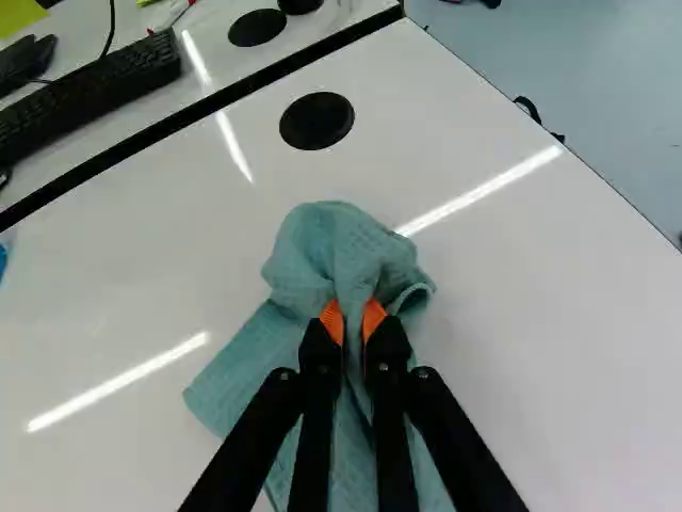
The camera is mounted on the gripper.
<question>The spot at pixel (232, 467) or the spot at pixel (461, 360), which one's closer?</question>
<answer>spot at pixel (232, 467)</answer>
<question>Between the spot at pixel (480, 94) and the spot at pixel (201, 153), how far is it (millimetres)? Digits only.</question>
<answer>329</answer>
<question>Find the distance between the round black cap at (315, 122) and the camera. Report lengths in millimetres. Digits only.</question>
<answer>296</answer>
